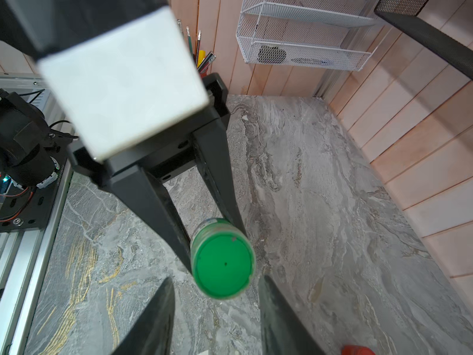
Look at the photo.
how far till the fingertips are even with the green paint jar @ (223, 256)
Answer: 0.008 m
